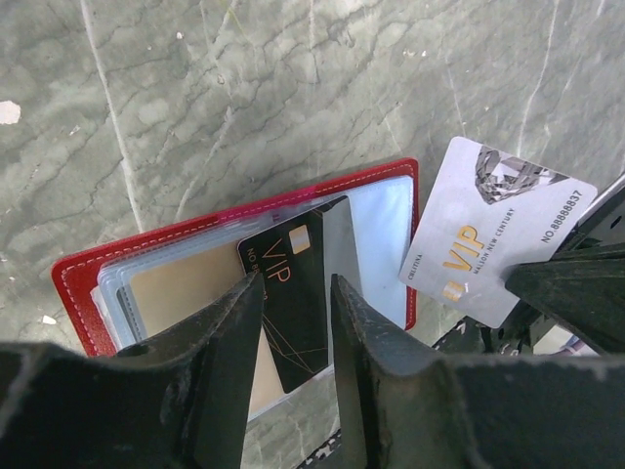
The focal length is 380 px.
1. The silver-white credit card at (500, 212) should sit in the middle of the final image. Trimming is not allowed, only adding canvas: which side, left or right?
Right
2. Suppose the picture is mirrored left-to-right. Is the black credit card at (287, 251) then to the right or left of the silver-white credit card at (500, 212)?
Right
